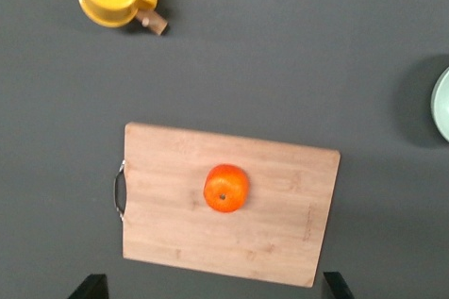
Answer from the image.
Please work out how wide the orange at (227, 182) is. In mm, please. 64 millimeters
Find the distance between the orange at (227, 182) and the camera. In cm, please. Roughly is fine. 52 centimeters
